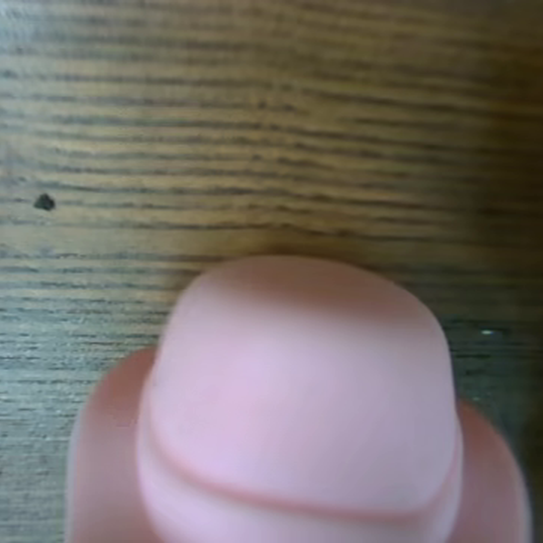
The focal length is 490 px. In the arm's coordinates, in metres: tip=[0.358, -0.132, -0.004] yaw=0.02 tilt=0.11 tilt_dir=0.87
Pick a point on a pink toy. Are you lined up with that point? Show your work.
Pink toy: pixel (272, 432)
Going straight down, the gripper lands at: (290, 416)
Gap right in the image ≈ -0.004 m
Gap up in the image ≈ 0.028 m, after correcting for the viewing angle (in raw pixels, the point is below the landing spot)
Image right, in the arm's axes = (cos(yaw), sin(yaw)) = (cos(0.02), sin(0.02)) = (1.000, 0.020)
Image up, in the arm's axes = (-sin(yaw), cos(yaw)) = (-0.020, 1.000)
Move = gap right × image right + gap up × image up = -0.004 × (1.000, 0.020) + 0.028 × (-0.020, 1.000) = (-0.005, 0.028) m
New position = tip + move = (0.358, -0.132) + (-0.005, 0.028) = (0.353, -0.104) m
Length of the move = √((-0.005)² + 0.028²) = 0.028 m
Lined up (within 0.02 m)? 0.028 ≥ 0.02, so no
